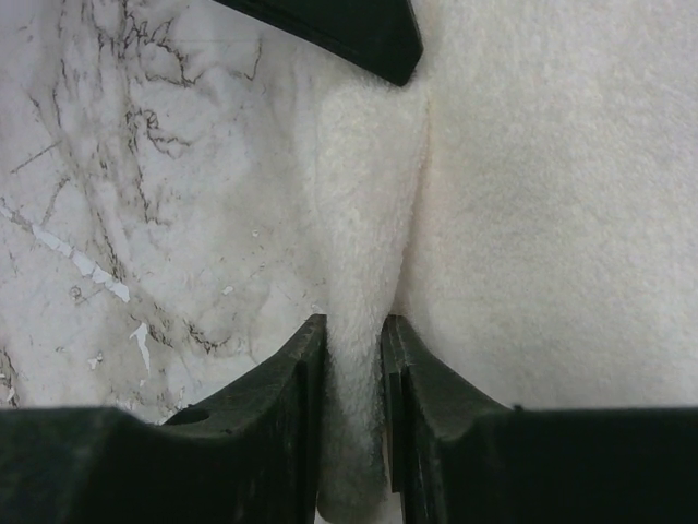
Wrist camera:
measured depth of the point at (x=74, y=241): 0.207 meters.
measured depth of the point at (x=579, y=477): 0.030 meters.
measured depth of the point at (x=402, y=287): 0.149 meters.
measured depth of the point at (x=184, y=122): 0.189 meters.
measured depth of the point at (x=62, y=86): 0.213 meters.
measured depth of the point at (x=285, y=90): 0.174 meters.
